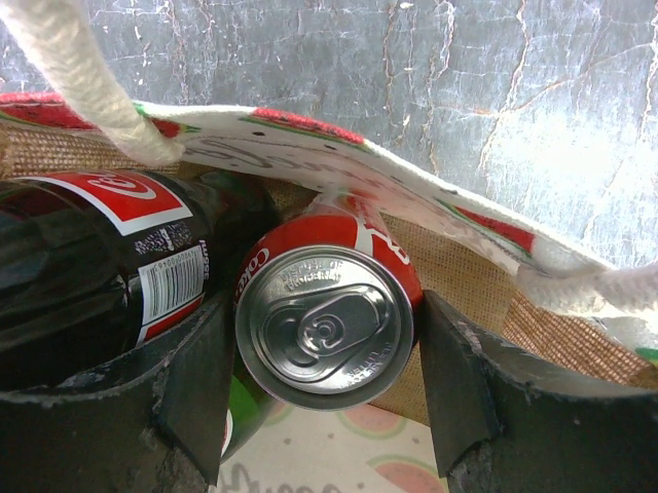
[INFO] nearer the camera, the dark cola bottle located at (x=113, y=254) or the red cola can located at (x=330, y=292): the dark cola bottle
[INFO] point-to-point distance the dark cola bottle located at (x=113, y=254)–the red cola can located at (x=330, y=292): 2 inches
